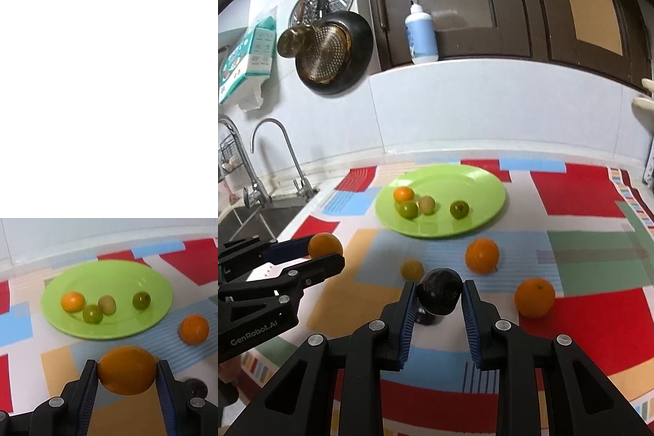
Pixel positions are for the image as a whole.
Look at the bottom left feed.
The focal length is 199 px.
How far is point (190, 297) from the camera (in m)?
0.345
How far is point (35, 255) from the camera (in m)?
0.388
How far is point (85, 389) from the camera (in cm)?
9.5
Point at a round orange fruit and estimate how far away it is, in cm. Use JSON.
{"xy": [127, 370], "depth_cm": 10.7}
